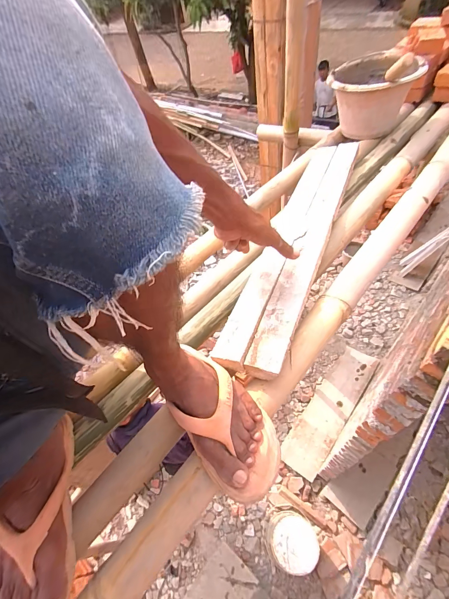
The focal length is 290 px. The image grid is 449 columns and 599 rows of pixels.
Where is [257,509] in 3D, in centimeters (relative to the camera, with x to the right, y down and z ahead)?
(22.3, 143.2, 199.0)

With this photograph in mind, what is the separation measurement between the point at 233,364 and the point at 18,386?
11.07 inches

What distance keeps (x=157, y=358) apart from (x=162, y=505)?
203mm

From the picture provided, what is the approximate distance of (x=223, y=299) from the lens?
0.618 metres

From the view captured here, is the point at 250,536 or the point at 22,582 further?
the point at 250,536

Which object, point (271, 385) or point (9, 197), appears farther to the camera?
point (271, 385)

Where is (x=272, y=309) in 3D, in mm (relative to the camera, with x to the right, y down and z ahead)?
(84, 17, 509)

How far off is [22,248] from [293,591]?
7.873ft

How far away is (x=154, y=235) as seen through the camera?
0.413 feet

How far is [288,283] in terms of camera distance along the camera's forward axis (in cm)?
54.1

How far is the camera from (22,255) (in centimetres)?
12.6

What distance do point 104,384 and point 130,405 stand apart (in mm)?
64

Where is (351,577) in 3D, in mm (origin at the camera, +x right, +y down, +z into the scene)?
(749, 1645, 1726)

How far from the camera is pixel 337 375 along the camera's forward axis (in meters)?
2.424

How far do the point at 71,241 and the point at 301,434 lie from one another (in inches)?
94.10

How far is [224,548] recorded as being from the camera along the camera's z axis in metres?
1.836

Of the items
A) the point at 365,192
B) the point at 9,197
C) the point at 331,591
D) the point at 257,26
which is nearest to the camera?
the point at 9,197

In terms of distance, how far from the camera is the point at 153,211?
0.399 ft

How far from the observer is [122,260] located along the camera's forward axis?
13.0cm

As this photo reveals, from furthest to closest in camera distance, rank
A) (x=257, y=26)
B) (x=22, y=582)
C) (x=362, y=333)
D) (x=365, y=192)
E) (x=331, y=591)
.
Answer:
(x=362, y=333), (x=331, y=591), (x=257, y=26), (x=365, y=192), (x=22, y=582)

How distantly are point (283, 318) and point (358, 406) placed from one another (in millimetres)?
2094

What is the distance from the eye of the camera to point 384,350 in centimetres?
249.1

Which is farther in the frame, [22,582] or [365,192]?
[365,192]
